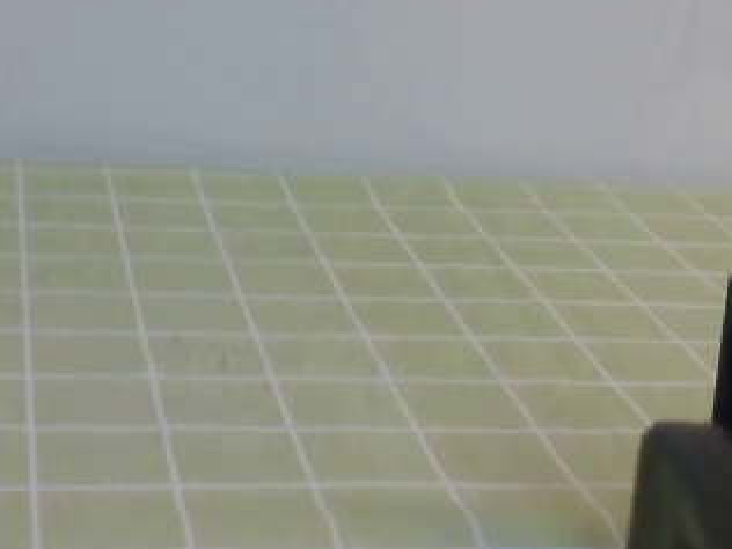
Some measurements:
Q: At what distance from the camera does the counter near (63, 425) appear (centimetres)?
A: 50.1
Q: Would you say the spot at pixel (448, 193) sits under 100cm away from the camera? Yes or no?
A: yes
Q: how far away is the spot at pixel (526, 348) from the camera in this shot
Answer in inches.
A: 24.6
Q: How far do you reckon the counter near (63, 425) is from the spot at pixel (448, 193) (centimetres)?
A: 35.4
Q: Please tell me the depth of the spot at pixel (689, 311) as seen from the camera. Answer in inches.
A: 27.2
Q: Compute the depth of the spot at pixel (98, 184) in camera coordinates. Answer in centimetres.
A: 73.7
